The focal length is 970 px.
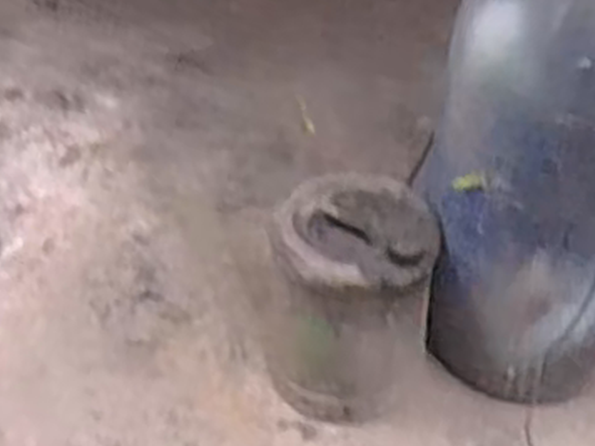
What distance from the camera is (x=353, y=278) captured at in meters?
1.603

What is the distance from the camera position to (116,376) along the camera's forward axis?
74.01 inches

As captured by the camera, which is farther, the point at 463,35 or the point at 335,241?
the point at 335,241

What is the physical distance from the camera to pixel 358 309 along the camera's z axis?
63.67 inches

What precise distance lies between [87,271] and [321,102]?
80.5 cm

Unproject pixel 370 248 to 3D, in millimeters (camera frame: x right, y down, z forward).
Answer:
(125, 43, 1669)

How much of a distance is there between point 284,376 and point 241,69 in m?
1.148

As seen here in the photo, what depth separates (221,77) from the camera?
2728 mm

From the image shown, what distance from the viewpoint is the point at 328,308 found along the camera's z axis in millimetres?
1663

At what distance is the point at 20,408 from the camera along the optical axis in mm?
1818

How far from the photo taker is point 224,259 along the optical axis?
214.0 cm

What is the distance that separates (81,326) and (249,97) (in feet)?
2.950

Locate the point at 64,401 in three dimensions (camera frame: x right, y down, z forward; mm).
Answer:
(-434, 334, 1820)

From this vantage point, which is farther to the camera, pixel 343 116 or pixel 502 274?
pixel 343 116

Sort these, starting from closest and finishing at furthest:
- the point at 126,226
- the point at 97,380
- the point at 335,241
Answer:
the point at 335,241, the point at 97,380, the point at 126,226

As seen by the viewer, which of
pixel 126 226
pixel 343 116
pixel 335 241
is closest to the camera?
pixel 335 241

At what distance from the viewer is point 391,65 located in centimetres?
265.1

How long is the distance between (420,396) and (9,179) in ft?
3.849

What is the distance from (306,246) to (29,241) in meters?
0.829

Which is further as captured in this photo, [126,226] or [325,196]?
[126,226]

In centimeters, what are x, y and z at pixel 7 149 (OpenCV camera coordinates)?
(-72.6, -18.2, 250.1)

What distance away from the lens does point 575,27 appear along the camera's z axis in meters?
1.372

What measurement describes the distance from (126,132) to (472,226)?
1.200 metres
